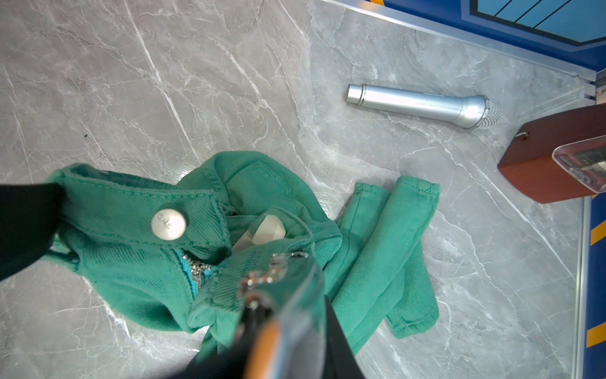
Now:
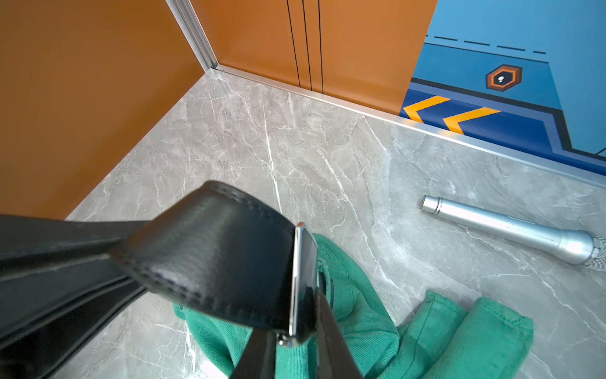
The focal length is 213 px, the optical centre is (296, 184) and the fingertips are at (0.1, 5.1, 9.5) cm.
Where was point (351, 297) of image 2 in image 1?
[296, 213]
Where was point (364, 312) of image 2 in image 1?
[309, 224]
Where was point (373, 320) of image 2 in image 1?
[318, 230]
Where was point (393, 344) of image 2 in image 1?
[337, 246]
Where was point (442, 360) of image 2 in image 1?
[371, 240]
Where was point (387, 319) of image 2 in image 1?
[330, 225]
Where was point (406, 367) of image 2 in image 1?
[343, 257]
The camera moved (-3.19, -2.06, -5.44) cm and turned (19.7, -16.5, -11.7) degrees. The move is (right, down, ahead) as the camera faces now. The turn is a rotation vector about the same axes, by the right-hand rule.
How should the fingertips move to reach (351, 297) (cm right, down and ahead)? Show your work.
Same point in image 1: (296, 213)
Lens distortion: small
Without the rotation = (296, 213) rotated by (-19.7, 16.5, 11.7) degrees = (348, 304)
Shift in y = 304 - 297 = 7 px, too small to triangulate
Depth ~ 31.2 cm
Right of the camera ~ 8.1 cm
Down from the camera ~ 15.5 cm
From the fingertips = (right, down, depth) - fingertips = (8.1, 15.5, 31.2) - (0.1, 5.1, 9.5) = (8.0, 10.4, 21.7) cm
Between the fingers? no
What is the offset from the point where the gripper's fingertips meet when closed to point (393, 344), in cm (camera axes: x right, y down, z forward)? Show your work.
Same point in image 1: (337, 246)
Lens distortion: small, but non-square pixels can throw off triangulation
Depth ~ 26.3 cm
Right of the camera ~ 12.0 cm
Down from the camera ~ 18.4 cm
From the fingertips = (right, down, depth) - fingertips = (12.0, 18.4, 26.3) - (0.1, 5.1, 9.5) = (11.9, 13.3, 16.8) cm
Between the fingers? no
